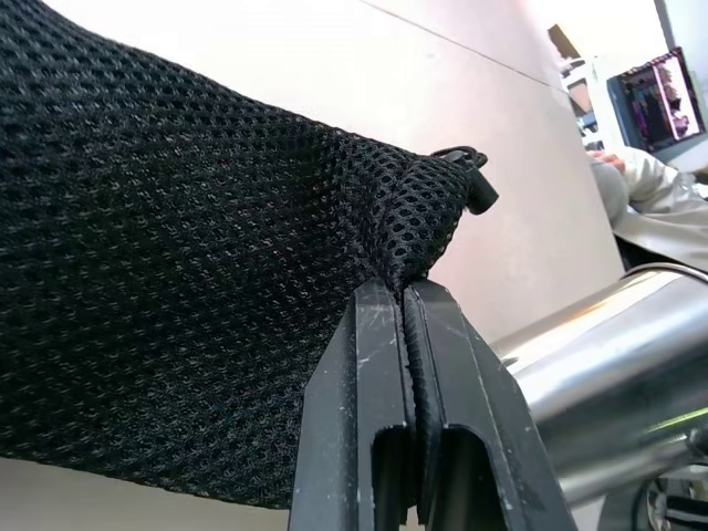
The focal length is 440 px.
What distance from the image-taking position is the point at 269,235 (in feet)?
0.346

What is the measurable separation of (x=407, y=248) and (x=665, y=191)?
111.9cm

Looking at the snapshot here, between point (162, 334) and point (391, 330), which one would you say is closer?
point (391, 330)

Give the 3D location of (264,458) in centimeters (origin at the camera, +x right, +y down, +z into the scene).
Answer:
(-1.8, 3.8, 8.8)

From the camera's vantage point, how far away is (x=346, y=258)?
4.42 inches

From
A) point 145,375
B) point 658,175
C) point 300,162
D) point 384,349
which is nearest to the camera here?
point 384,349

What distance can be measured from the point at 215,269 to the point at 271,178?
2.8 centimetres

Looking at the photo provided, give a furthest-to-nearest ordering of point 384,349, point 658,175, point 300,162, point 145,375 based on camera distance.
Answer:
point 658,175 → point 300,162 → point 145,375 → point 384,349

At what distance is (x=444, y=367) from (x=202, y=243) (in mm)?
60

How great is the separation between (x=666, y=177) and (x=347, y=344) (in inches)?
45.21

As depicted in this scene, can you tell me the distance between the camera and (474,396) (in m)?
0.059

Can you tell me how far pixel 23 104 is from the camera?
3.03 inches

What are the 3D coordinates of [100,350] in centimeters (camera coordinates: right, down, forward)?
(-4.8, 1.6, 8.2)

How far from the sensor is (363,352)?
6.5 cm

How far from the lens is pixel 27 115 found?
7.7cm

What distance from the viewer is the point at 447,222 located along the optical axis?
0.090m

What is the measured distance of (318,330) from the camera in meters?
0.106

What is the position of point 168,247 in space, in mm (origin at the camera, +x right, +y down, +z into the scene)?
(-39, -4, 91)

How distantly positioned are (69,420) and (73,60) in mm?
69

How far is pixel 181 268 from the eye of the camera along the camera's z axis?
0.093 metres

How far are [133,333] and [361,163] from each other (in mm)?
66

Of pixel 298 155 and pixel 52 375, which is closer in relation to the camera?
pixel 52 375
